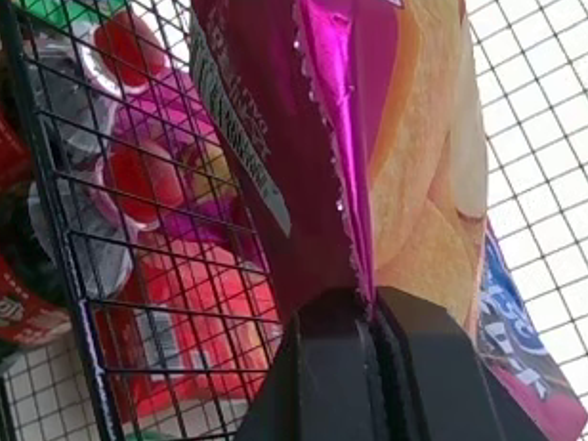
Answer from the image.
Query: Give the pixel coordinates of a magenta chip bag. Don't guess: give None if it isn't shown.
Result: [340, 96]
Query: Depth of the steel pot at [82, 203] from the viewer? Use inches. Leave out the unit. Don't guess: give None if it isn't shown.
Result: None
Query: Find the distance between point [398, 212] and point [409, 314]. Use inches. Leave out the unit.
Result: 1.3
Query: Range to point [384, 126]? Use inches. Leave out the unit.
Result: 4.4
